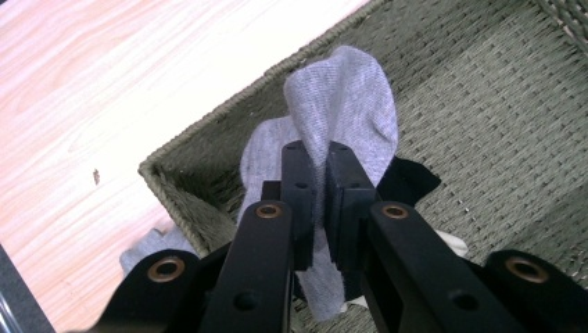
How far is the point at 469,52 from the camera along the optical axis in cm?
29.9

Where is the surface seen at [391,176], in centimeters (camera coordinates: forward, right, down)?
(27.0, 8.7, 0.9)

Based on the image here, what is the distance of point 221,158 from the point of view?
0.818 ft

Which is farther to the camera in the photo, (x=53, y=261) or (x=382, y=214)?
(x=53, y=261)

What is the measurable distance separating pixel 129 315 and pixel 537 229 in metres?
0.342

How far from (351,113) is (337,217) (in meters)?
0.063

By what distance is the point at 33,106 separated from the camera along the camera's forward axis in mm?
309

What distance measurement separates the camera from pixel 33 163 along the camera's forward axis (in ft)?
0.989

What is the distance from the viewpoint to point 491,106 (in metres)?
0.292

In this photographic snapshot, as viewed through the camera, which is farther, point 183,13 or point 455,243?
point 183,13

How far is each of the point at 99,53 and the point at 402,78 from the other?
0.315 meters

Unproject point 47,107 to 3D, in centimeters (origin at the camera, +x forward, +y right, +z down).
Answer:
(30.8, -25.4, -6.1)

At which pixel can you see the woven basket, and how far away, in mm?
(486,104), 293 mm

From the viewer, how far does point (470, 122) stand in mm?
291

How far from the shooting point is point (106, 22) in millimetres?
319

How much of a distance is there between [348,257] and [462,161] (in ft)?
0.812

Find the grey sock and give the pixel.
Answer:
(340,110)

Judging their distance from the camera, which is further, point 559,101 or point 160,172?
point 559,101

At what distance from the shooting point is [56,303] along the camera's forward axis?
284mm
